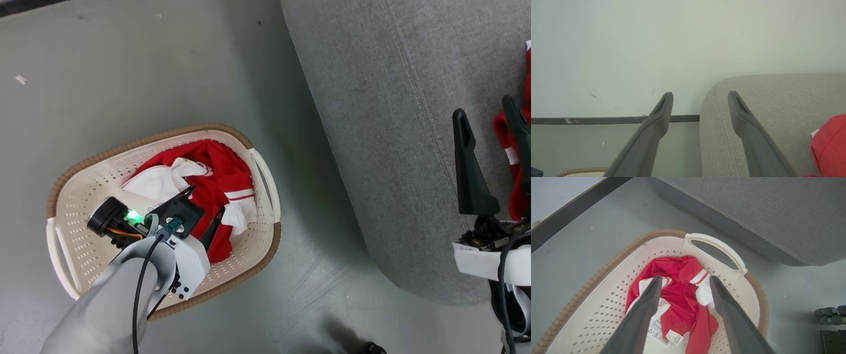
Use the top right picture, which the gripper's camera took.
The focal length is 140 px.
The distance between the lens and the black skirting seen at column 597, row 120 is 27 inches.
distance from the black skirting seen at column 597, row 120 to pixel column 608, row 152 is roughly 8 inches
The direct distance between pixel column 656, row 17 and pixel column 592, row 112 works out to 21 inches.
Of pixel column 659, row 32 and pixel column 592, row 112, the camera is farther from pixel column 592, row 112.
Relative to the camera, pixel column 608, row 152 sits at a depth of 22 inches.
